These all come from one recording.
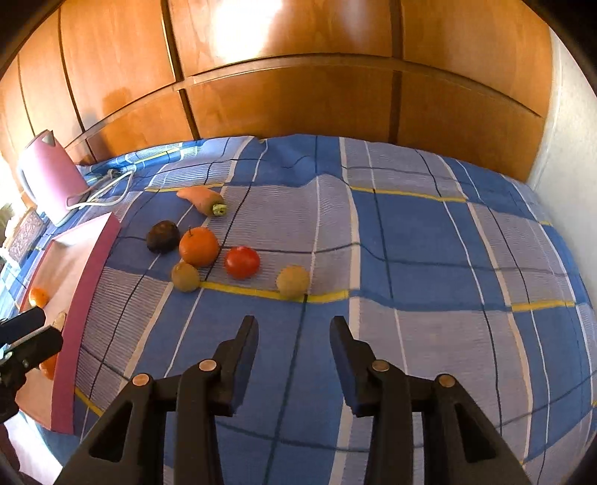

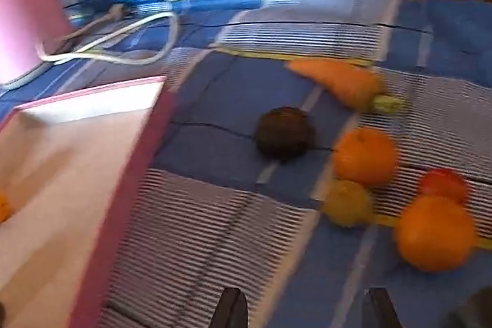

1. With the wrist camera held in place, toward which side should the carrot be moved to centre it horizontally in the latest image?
Left
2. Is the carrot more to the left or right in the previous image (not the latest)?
Left
